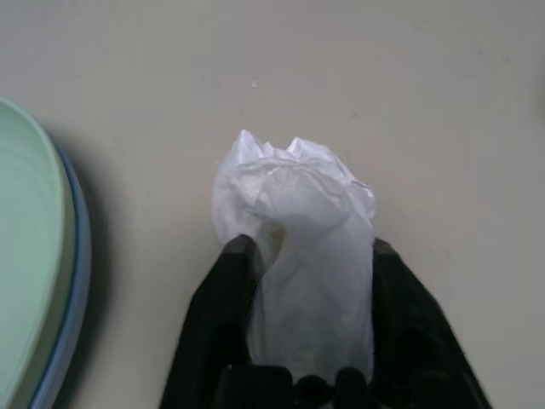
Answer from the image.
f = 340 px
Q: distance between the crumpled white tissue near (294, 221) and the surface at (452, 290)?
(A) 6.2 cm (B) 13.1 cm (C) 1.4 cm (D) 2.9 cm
A
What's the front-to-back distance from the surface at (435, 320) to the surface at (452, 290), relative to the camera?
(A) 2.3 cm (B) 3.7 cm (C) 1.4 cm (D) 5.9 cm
B
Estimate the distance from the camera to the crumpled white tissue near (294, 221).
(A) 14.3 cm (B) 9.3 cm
B
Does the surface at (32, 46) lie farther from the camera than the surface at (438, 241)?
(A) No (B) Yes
B
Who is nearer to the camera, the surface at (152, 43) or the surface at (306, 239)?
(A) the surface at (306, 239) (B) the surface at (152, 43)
A
